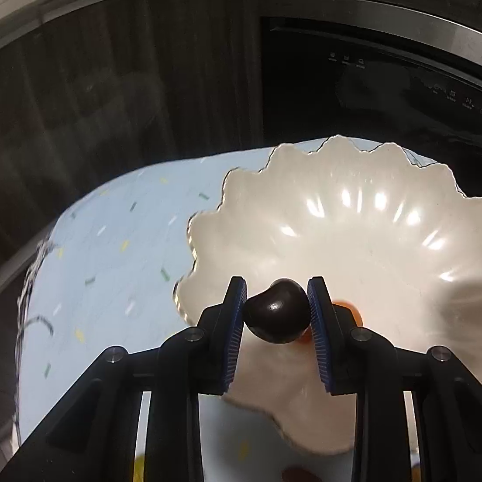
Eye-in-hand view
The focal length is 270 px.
Prompt: Find the true width of the dark purple plum. In cm, please. Leave out the unit.
Response: 2.8

Prompt: How far apart are the light blue speckled cloth @ (113,251) and the black built-in appliance @ (411,85) in real space, point to point in cm? Leave out the unit.
Response: 47.4

Prompt: What's the range from the camera to the dark purple plum in cm? Leave out the unit.
Response: 10.1

